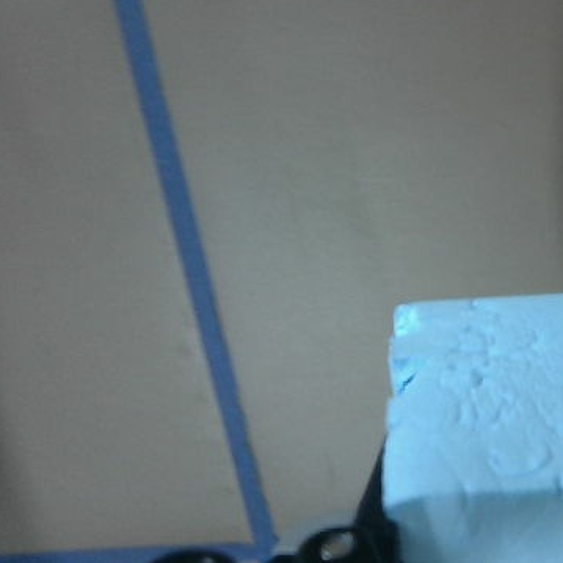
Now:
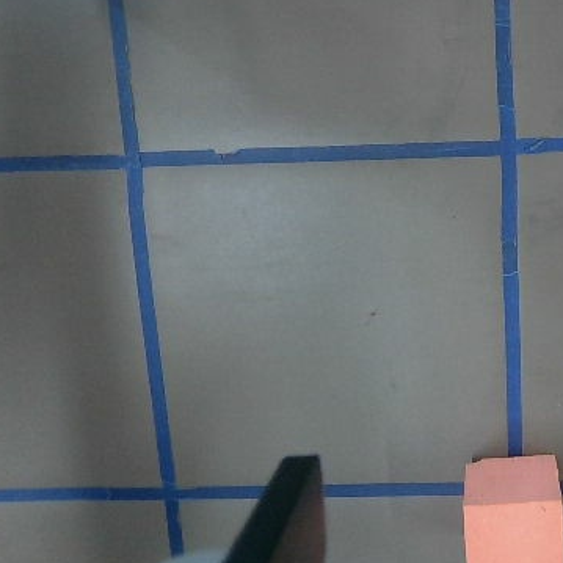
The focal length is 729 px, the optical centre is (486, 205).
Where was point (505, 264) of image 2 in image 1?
out of view
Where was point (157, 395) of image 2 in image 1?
out of view
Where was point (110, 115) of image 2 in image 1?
[223, 490]
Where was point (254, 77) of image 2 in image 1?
hidden
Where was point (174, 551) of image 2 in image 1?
out of view
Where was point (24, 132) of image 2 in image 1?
[97, 519]
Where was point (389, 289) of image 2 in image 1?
out of view
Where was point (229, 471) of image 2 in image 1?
out of view
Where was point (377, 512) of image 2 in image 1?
out of view
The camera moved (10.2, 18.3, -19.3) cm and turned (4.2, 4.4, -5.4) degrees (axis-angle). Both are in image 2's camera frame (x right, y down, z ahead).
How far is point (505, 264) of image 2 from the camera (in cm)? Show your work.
Same point in image 1: out of view, so can't triangulate
Depth ≈ 48.0 cm
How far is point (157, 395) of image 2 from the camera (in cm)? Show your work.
Same point in image 1: out of view, so can't triangulate
Depth ≈ 50.3 cm
